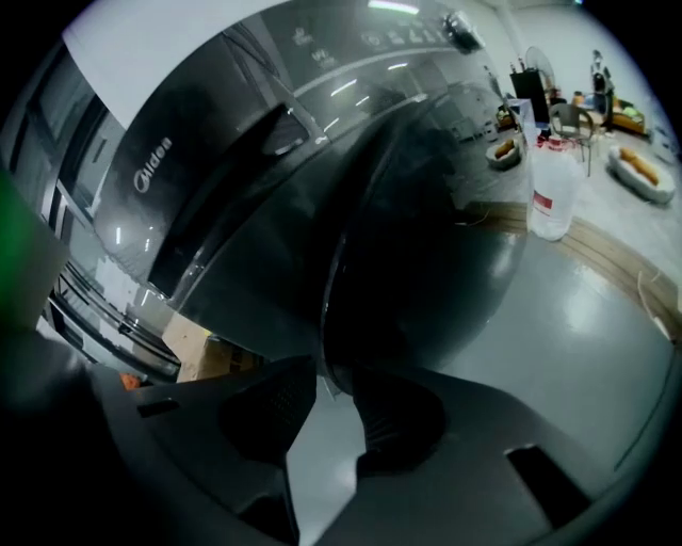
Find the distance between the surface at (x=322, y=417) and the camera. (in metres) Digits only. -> 0.616
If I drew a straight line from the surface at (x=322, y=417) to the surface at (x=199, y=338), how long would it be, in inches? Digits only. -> 32.1
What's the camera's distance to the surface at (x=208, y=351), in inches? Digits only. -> 27.7
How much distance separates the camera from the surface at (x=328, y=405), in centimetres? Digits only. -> 64.0
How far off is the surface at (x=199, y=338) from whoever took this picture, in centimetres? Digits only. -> 75.3
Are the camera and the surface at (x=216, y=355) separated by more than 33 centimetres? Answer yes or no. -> Yes.
